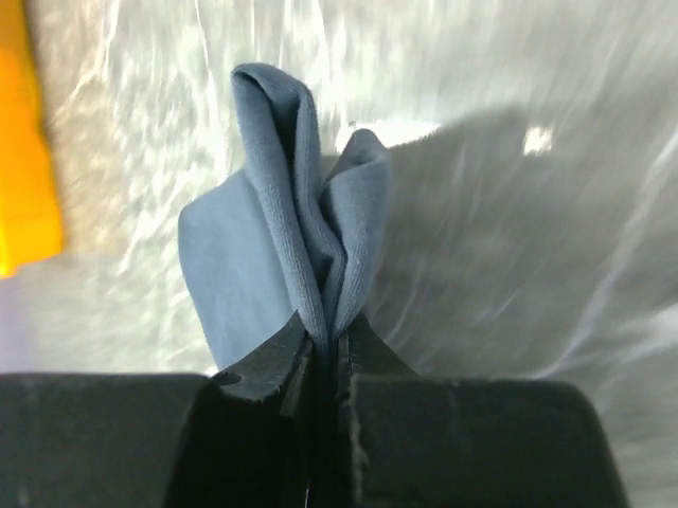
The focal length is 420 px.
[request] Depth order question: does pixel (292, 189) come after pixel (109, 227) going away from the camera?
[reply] No.
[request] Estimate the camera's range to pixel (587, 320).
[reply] Roughly 0.178 m.
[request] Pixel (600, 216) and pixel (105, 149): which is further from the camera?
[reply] Pixel (105, 149).
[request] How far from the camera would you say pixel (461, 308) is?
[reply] Roughly 0.210 m.
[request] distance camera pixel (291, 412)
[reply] Roughly 0.062 m.
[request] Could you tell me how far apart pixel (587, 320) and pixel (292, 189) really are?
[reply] Roughly 0.142 m.
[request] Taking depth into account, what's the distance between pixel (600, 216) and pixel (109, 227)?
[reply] Roughly 0.408 m.
